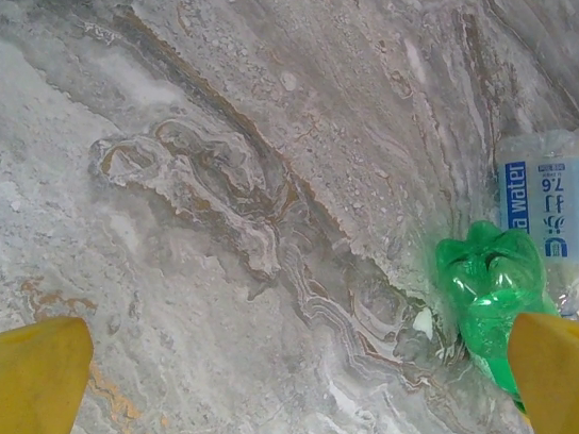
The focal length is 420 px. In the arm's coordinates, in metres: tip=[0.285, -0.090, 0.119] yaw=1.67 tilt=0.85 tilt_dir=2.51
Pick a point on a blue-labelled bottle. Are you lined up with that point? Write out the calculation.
Blue-labelled bottle: at (547, 207)
Spot straight below the gripper: (149, 294)
Offset right in the image ≈ 0.266 m
Offset up in the image ≈ 0.047 m
Image right, in the arm's axes = (cos(yaw), sin(yaw)) = (cos(1.67), sin(1.67)) = (-0.099, 0.995)
Image up, in the arm's axes = (-sin(yaw), cos(yaw)) = (-0.995, -0.099)
Move = offset right · image right + offset up · image up = 0.266 · (-0.099, 0.995) + 0.047 · (-0.995, -0.099) = (-0.073, 0.260) m
New position = tip + move = (0.285, -0.090) + (-0.073, 0.260) = (0.212, 0.170) m
Distance to move = √((-0.073)² + 0.260²) = 0.270 m
Lined up (within 0.02 m)? 0.270 ≥ 0.02, so no
